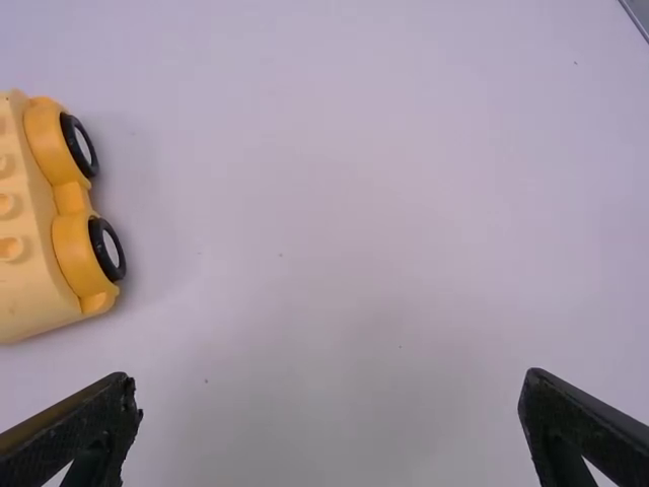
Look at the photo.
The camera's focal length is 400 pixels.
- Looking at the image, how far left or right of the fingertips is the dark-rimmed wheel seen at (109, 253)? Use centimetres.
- Should be 8.3 cm to the left.
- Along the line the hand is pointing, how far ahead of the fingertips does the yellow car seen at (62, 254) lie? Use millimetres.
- 51 mm forward.
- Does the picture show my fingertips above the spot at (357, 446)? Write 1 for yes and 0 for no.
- 1.
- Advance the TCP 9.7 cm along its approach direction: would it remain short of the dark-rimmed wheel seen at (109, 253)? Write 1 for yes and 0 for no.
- 0
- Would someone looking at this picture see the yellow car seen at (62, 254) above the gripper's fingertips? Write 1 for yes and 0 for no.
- 1.
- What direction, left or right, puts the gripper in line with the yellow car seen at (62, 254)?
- Left, no doubt.
